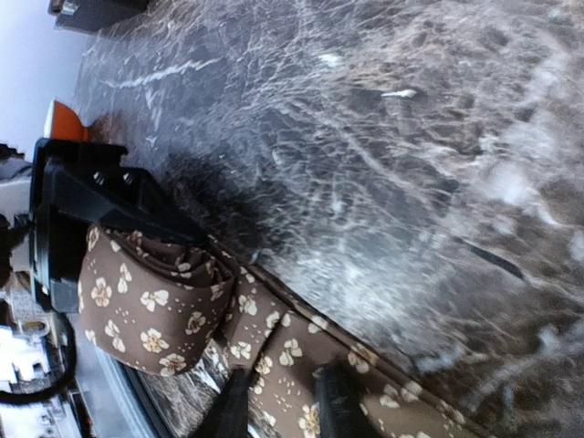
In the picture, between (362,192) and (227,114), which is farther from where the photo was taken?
(227,114)

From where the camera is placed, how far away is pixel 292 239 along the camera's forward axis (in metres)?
0.110

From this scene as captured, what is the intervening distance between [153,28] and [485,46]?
0.787 feet

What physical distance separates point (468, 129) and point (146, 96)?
212 millimetres

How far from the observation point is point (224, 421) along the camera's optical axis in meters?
0.064

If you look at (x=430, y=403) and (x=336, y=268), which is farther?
(x=336, y=268)

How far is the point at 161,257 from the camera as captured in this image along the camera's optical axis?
0.364ft

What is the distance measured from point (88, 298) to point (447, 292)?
127 mm

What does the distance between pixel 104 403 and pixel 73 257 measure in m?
0.364

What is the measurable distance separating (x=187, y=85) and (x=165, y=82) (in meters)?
0.033

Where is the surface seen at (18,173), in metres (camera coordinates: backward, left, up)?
(-0.157, 0.178, 0.031)

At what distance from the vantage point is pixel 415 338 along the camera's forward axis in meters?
0.079

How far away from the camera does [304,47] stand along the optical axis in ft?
0.341

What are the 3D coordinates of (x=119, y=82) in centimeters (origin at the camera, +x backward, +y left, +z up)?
(-25.8, 16.1, 13.4)

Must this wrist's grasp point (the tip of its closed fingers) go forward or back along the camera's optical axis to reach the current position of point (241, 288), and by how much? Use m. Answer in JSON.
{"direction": "forward", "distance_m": 0.025}

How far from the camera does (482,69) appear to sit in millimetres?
64

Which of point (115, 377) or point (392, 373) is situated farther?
point (115, 377)

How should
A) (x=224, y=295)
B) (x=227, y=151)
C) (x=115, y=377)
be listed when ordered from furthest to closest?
(x=115, y=377) > (x=227, y=151) > (x=224, y=295)

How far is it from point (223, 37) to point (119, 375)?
1.044ft

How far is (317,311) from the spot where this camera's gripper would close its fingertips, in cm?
2.5

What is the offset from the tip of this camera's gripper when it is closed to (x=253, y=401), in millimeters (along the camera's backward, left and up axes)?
(-23, 13, -25)

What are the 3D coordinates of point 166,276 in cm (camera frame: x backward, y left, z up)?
(-10.2, 4.0, -1.9)

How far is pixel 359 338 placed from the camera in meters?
0.091

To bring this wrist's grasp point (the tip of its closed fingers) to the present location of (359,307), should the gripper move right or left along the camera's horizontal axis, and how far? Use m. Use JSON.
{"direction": "right", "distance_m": 0.023}

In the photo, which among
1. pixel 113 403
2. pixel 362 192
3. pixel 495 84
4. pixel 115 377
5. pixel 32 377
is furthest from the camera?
pixel 32 377

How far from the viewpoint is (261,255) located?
12.0cm

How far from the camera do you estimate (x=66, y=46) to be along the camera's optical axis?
462 mm
